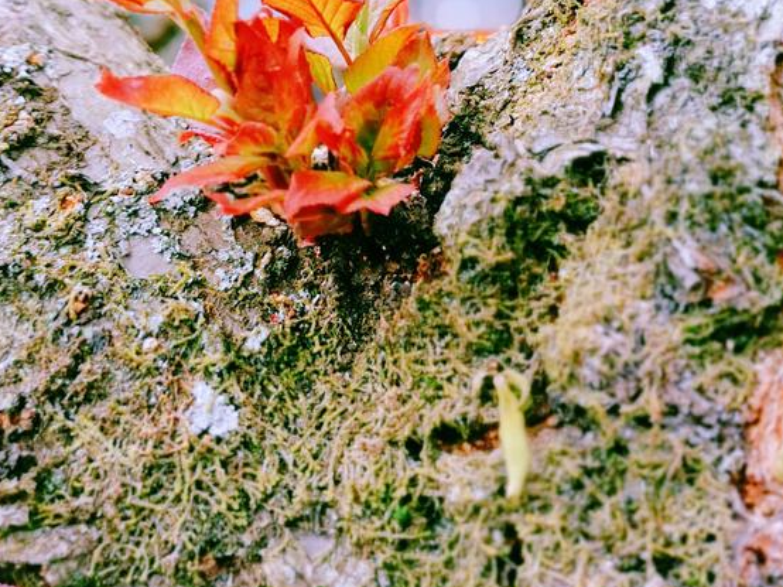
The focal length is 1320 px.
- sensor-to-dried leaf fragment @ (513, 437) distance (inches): 7.9
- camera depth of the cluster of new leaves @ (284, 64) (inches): 9.0
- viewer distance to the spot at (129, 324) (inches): 9.2
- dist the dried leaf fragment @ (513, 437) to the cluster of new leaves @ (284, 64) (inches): 2.9
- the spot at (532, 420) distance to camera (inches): 8.2
